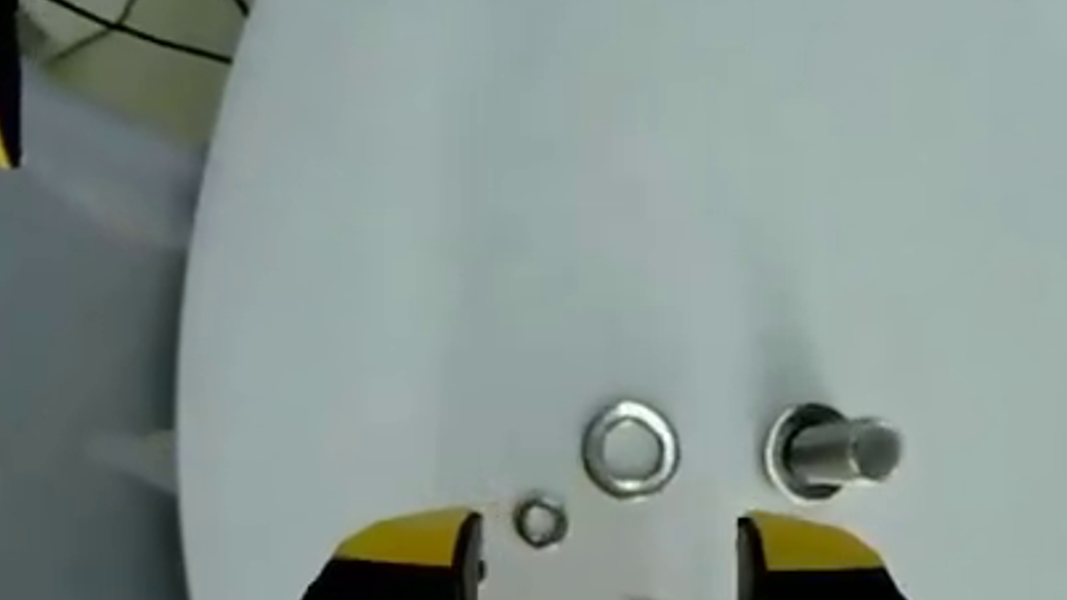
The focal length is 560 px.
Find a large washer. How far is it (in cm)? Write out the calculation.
Position in the image: (630, 447)
Edge pixels: (595, 484), (663, 416)
Span in the image = √((663 - 595)² + (484 - 416)²) = 96 px
Actual span ≈ 3.5 cm
Distance = focal length · actual span / span in the image = 560 · 3.5 / 96 = 20.4 cm
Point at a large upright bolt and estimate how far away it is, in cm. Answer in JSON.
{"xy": [829, 452], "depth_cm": 14.6}
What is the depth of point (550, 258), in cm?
22.2
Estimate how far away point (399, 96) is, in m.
0.253
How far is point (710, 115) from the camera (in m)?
0.239
